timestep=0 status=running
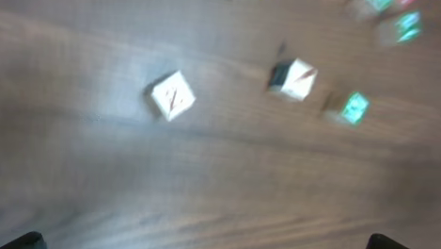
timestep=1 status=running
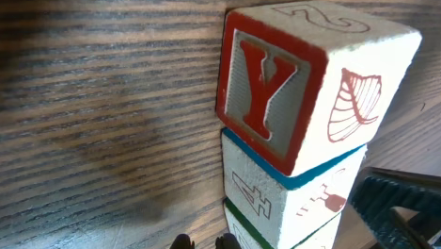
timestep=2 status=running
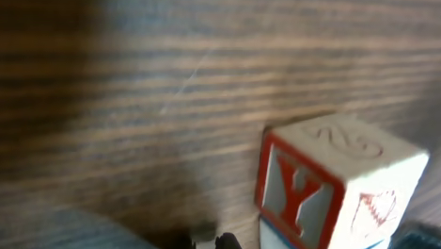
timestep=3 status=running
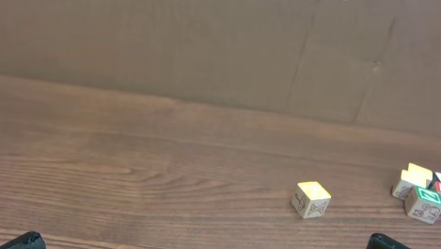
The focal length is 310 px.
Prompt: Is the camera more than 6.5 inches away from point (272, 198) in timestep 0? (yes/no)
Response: Yes

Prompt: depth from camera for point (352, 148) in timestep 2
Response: 3.2 inches

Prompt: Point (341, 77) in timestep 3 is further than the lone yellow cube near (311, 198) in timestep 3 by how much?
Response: 10.0 inches

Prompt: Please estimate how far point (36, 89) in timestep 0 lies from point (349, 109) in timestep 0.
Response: 12.7 inches

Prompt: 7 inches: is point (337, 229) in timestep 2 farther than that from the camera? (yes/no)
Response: No

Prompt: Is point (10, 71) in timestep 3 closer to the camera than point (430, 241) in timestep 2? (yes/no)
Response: No

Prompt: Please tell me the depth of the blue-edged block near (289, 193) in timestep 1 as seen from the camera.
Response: 2.9 inches

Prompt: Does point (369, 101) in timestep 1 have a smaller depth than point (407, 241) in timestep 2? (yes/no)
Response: Yes

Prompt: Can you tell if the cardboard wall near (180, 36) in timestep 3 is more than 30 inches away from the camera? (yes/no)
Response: No

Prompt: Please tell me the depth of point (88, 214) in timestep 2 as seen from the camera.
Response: 2.8 inches

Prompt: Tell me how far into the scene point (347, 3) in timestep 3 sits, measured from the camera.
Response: 21.6 inches

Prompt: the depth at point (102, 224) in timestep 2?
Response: 2.9 inches

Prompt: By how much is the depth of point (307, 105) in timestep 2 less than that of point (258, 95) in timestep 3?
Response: 20.7 inches

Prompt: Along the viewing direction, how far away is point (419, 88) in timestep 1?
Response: 6.6 inches

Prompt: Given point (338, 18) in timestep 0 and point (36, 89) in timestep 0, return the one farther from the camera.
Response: Point (338, 18) in timestep 0

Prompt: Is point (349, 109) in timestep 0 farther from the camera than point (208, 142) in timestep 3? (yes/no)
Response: No

